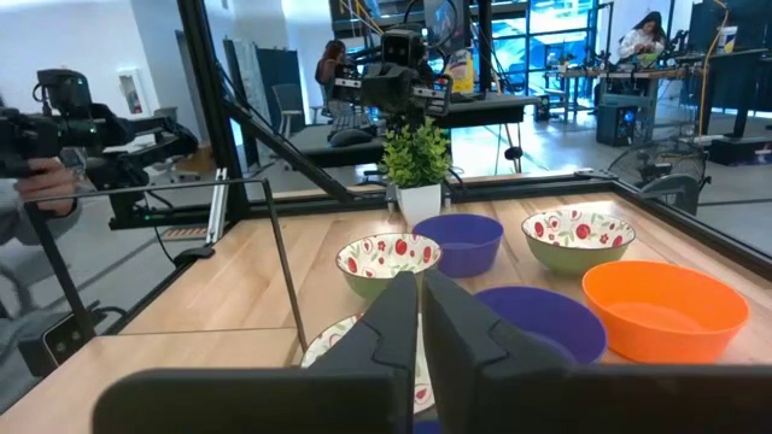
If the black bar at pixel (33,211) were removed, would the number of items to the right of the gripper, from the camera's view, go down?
no
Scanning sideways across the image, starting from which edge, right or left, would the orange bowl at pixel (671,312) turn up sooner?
right
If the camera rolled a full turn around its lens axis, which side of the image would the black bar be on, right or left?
left
